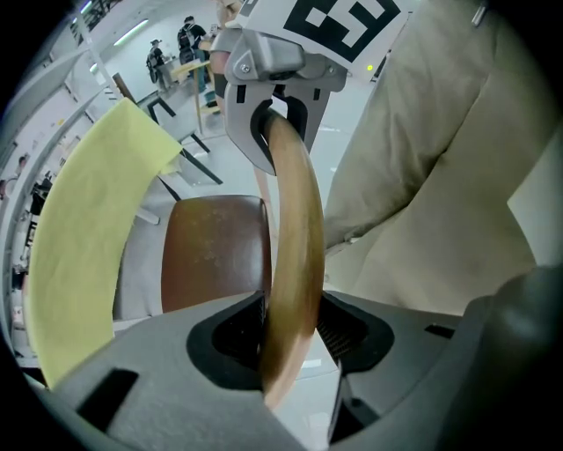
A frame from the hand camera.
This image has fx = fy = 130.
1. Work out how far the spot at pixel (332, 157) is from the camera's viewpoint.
I'd estimate 107.8 cm.
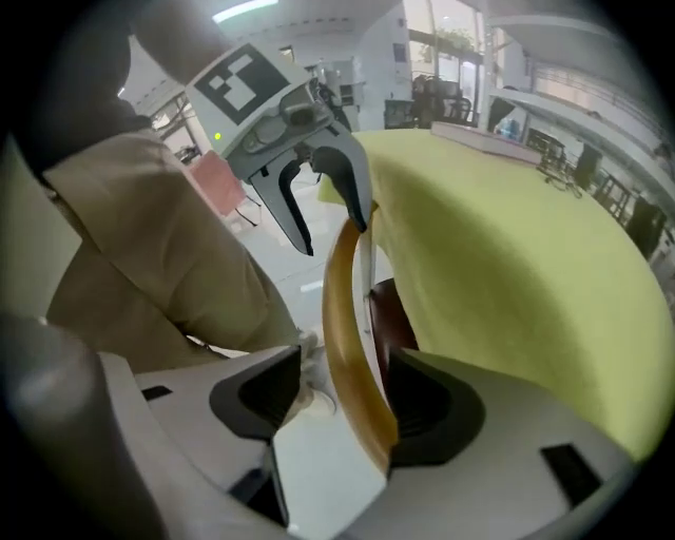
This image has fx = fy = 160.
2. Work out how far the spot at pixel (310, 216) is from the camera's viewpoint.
I'd estimate 161.0 cm.
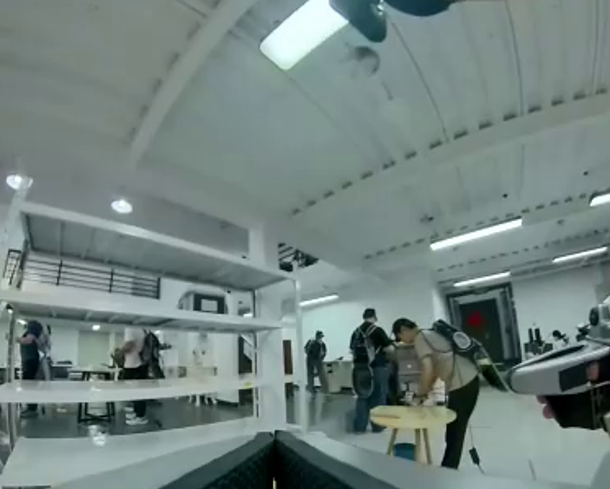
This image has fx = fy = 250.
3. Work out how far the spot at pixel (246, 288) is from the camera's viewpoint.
I'd estimate 229.6 cm.
